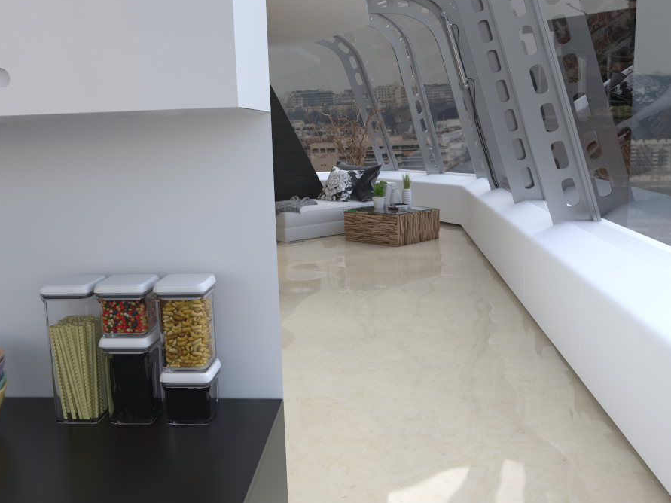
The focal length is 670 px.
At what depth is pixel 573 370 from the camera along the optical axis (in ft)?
13.4

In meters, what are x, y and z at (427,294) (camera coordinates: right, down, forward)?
(0.82, 0.39, 6.01)

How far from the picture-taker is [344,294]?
6.13 meters

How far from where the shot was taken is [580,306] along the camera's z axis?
12.4ft

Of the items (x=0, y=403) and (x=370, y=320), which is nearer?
(x=0, y=403)

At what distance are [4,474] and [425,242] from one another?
7.71 m

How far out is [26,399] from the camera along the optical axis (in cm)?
161

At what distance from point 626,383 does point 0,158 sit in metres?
2.71

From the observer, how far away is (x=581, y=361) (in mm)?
3774

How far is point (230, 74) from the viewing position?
3.70 ft

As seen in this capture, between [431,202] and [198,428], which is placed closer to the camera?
[198,428]

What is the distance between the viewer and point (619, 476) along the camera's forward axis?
286cm

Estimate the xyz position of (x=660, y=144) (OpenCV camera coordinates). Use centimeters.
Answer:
(167, -55, 347)

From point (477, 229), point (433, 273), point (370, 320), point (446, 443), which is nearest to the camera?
point (446, 443)

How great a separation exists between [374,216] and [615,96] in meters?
4.90

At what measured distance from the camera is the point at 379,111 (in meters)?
11.9

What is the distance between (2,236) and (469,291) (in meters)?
4.98

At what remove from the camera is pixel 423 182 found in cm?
1060

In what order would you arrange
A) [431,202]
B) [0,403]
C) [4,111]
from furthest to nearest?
[431,202] → [0,403] → [4,111]

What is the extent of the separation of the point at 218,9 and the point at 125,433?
884 millimetres

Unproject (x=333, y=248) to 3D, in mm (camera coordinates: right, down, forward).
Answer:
(-30, -44, 8547)

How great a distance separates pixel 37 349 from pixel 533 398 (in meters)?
2.80

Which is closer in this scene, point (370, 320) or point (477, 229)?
point (370, 320)
